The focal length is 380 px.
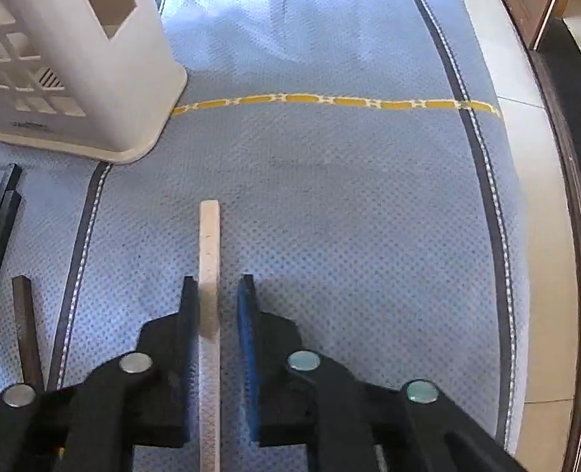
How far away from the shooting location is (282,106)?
0.526 ft

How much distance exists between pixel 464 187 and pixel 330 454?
116 millimetres

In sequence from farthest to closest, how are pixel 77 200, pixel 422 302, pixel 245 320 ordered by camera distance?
pixel 77 200
pixel 422 302
pixel 245 320

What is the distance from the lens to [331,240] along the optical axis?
0.137 meters

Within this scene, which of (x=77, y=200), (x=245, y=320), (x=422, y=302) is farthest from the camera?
(x=77, y=200)

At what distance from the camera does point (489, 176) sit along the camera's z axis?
0.141 metres

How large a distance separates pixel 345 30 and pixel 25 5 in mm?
151

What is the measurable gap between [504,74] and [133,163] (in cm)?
89.5

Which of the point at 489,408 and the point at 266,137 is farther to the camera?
the point at 266,137

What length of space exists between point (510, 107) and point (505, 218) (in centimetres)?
75.2

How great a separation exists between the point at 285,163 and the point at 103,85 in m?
0.077

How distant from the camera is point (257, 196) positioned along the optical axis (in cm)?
14.6

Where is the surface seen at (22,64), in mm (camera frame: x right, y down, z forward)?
(-95, -61, 103)

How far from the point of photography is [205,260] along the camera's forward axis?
0.437 ft

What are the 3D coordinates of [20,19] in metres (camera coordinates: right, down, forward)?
(-0.080, -0.065, 0.081)

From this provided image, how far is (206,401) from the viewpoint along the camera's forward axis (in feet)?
0.377

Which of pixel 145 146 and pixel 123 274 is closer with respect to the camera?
pixel 123 274

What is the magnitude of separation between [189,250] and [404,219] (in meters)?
0.081

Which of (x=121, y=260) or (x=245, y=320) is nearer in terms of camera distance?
(x=245, y=320)

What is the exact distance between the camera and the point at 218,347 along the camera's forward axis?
0.408 feet

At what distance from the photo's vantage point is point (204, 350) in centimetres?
12.3

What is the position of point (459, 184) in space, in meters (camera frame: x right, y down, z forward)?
(0.068, -0.018, 0.141)

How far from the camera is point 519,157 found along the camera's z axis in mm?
663
